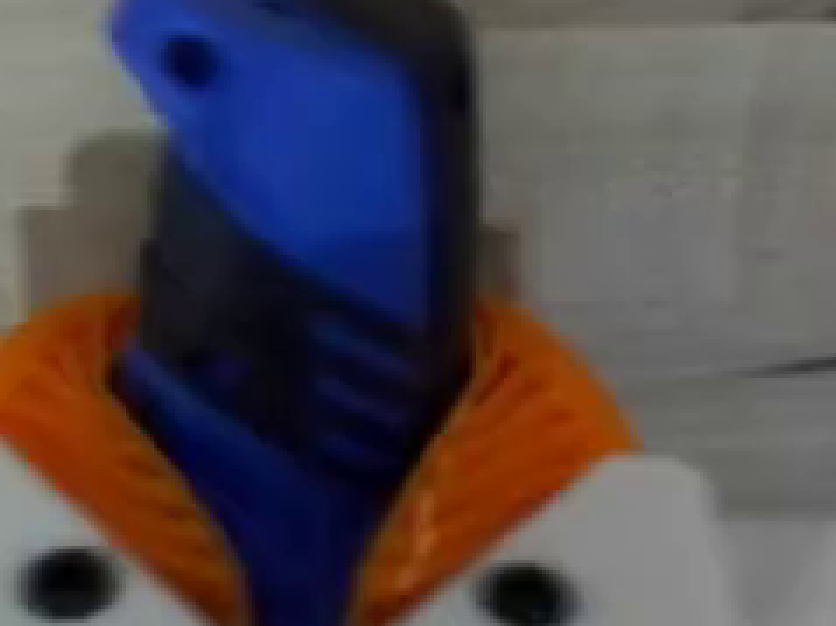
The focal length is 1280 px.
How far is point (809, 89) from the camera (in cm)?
19.0
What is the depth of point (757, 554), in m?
0.234
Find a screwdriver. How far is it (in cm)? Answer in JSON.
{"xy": [306, 110], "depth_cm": 16.7}
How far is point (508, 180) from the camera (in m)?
0.196
